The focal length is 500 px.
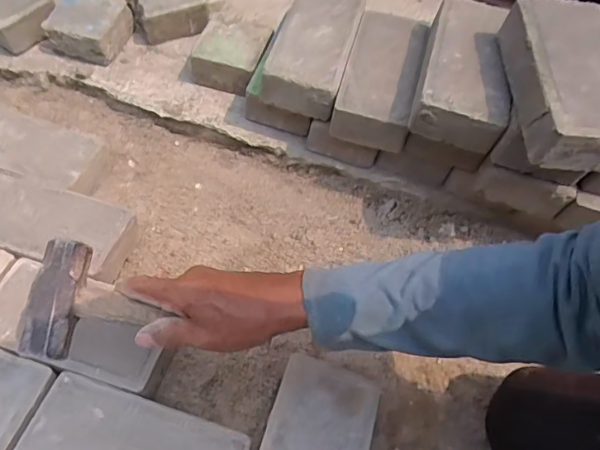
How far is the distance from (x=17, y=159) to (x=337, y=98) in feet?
1.468

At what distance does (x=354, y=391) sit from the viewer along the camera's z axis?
1.801ft

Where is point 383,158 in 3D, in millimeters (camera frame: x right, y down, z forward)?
(123, -98, 742)

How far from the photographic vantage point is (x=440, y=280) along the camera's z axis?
39.1 cm

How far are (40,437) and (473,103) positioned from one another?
22.77 inches

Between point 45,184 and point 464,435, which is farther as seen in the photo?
point 45,184

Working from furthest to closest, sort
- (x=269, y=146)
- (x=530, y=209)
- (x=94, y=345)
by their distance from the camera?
(x=269, y=146)
(x=530, y=209)
(x=94, y=345)

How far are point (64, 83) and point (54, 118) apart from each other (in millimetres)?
60

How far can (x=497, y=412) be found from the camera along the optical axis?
20.66 inches

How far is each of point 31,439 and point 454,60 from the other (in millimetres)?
616

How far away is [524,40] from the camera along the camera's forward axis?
580mm

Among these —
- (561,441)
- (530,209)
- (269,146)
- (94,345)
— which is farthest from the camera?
(269,146)

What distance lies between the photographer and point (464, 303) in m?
0.385

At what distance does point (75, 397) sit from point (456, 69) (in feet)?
1.846

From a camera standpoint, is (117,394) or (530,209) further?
(530,209)

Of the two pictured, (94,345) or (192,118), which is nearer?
(94,345)

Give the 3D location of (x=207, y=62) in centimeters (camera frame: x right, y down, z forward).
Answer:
(-14.1, -24.7, 75.1)

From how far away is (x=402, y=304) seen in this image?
0.389 meters

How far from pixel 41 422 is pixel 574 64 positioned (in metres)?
0.670

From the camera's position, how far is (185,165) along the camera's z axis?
0.775m

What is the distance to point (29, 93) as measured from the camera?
31.77 inches

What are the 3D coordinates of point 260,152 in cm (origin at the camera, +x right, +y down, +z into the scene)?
(-6.1, -11.3, 77.8)

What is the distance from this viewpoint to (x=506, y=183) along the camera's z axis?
0.648 meters
